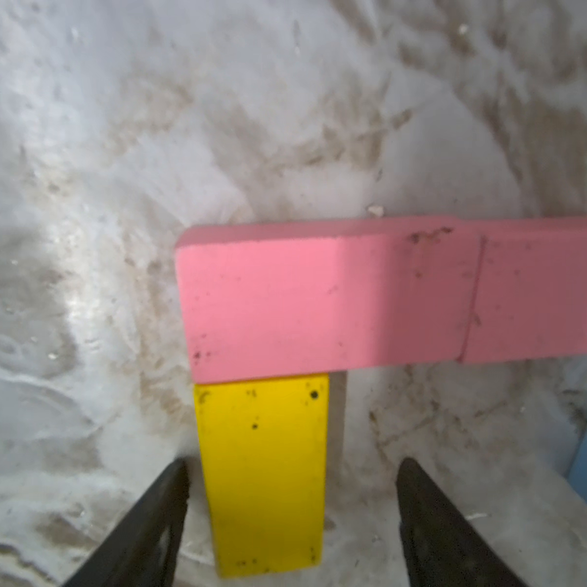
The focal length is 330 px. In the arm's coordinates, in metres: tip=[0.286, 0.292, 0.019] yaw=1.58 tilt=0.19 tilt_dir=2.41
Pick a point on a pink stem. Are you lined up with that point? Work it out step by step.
Pink stem: pixel (440, 294)
Spot straight below the gripper: (295, 479)
Gap right in the image ≈ 0.029 m
Gap up in the image ≈ 0.056 m
Image right, in the arm's axes = (cos(yaw), sin(yaw)) = (cos(1.58), sin(1.58)) = (-0.009, 1.000)
Image up, in the arm's axes = (-sin(yaw), cos(yaw)) = (-1.000, -0.009)
Move = gap right × image right + gap up × image up = 0.029 × (-0.009, 1.000) + 0.056 × (-1.000, -0.009) = (-0.056, 0.028) m
Goal = tip + move = (0.286, 0.292) + (-0.056, 0.028) = (0.230, 0.320) m
Distance to move = √((-0.056)² + 0.028²) = 0.063 m
Lined up (within 0.02 m)? 0.063 ≥ 0.02, so no
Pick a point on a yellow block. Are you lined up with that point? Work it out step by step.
Yellow block: pixel (262, 473)
Spot straight below the gripper: (295, 479)
Gap right in the image ≈ -0.010 m
Gap up in the image ≈ 0.014 m
Image right, in the arm's axes = (cos(yaw), sin(yaw)) = (cos(1.58), sin(1.58)) = (-0.009, 1.000)
Image up, in the arm's axes = (-sin(yaw), cos(yaw)) = (-1.000, -0.009)
Move = gap right × image right + gap up × image up = -0.010 × (-0.009, 1.000) + 0.014 × (-1.000, -0.009) = (-0.014, -0.010) m
Goal = tip + move = (0.286, 0.292) + (-0.014, -0.010) = (0.272, 0.282) m
Distance to move = √((-0.014)² + (-0.010)²) = 0.017 m
Lined up (within 0.02 m)? 0.017 < 0.02, so yes
